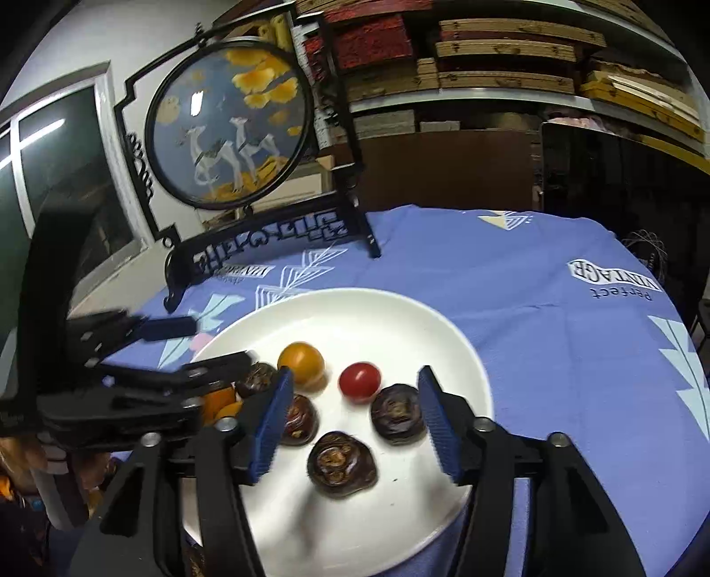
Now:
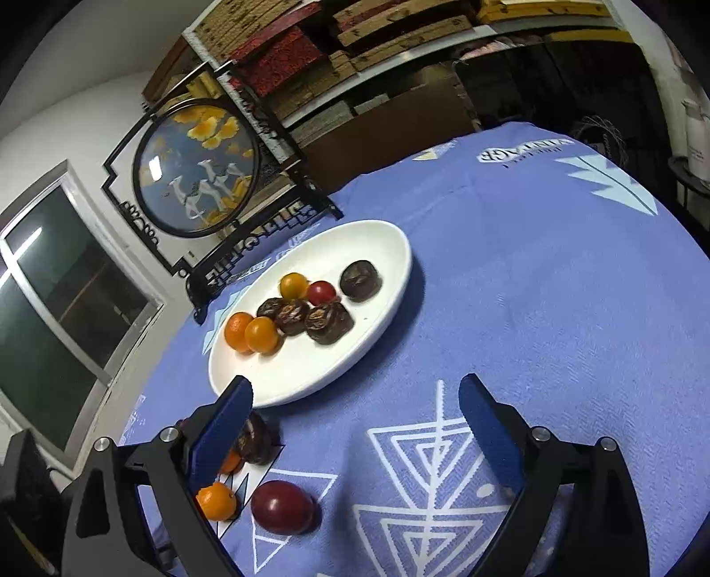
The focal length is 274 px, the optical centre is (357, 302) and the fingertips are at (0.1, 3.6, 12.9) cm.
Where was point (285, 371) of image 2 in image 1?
[266, 508]
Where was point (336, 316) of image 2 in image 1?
[360, 476]
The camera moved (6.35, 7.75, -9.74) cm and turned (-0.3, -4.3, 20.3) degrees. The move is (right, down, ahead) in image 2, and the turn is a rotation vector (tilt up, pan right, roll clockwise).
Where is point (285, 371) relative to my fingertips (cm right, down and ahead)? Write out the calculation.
Match in image 1: (266, 508)
Lens distortion: too large to triangulate
Depth ≈ 24.4 cm
Right of the camera ≈ -6.7 cm
Down from the camera ≈ 6.4 cm
Offset = (right, down, depth) - fingertips = (-6.7, 6.4, 24.4) - (0.1, 3.6, 12.9) = (-6.8, 2.8, 11.5) cm
Between the fingers? no
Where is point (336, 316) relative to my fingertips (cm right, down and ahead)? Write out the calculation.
Match in image 1: (360, 476)
Lens distortion: too large to triangulate
Depth ≈ 23.0 cm
Right of the camera = (x - centre x) × depth / focal length = (336 - 357) × 23.0 / 274 = -1.8 cm
Down from the camera = (y - centre y) × depth / focal length = (316 - 302) × 23.0 / 274 = 1.2 cm
Offset = (right, down, depth) - fingertips = (-1.8, 1.2, 23.0) - (0.1, 3.6, 12.9) = (-1.9, -2.4, 10.1) cm
Between the fingers? no
